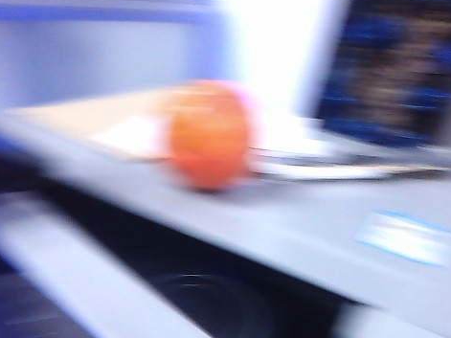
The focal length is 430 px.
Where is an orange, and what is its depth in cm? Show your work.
Position in the image: (209, 129)
Opposite edges: (209, 80), (209, 189)
Span in the image = 189 - 80 = 109 px
Real span ≈ 7.9 cm
Depth = focal length · real span / span in the image = 430 · 7.9 / 109 = 31.2 cm
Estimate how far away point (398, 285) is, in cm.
26.2
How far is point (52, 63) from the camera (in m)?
0.597
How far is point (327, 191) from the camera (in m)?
0.363
